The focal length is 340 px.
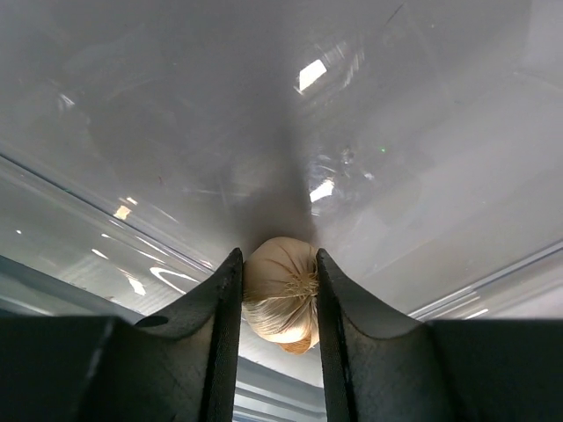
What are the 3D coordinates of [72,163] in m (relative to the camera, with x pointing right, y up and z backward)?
(-0.070, 0.015, -0.115)

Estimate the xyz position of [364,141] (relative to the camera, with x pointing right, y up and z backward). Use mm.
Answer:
(31, 25, -127)

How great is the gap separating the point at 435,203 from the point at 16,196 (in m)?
0.169

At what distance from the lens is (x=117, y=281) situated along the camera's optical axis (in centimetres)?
16.2

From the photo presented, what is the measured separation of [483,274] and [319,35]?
0.186m

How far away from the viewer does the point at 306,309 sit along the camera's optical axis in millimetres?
132

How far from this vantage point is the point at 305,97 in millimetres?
111

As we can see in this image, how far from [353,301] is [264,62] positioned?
0.072 metres

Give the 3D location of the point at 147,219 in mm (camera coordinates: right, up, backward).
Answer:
(-54, -4, -137)

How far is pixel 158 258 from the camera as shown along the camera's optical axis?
6.10 inches

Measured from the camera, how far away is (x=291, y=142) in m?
0.122

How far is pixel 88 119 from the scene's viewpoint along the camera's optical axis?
0.344ft

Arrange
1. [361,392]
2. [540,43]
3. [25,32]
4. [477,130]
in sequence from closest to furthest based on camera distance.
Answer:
[361,392]
[25,32]
[540,43]
[477,130]

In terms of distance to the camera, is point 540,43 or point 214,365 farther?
point 540,43

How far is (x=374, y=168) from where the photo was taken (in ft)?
0.450

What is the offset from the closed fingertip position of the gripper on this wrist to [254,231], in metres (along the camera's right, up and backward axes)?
(-0.010, 0.008, -0.003)

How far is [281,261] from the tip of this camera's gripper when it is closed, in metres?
0.016

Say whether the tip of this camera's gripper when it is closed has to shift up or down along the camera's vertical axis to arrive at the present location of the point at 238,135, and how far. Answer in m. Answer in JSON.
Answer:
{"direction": "up", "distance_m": 0.043}

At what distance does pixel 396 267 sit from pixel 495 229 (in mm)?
55

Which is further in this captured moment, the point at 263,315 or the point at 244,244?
the point at 244,244

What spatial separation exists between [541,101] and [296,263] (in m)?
0.111

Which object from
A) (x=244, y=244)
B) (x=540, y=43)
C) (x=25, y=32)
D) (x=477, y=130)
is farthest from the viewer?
(x=244, y=244)

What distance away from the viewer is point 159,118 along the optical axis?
0.108m

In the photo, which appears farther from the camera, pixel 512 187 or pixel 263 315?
pixel 512 187

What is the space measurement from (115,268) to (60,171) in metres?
0.056

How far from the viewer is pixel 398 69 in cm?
10.9

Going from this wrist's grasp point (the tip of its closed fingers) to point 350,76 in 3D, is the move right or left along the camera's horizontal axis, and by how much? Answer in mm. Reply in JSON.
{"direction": "right", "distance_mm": 24}
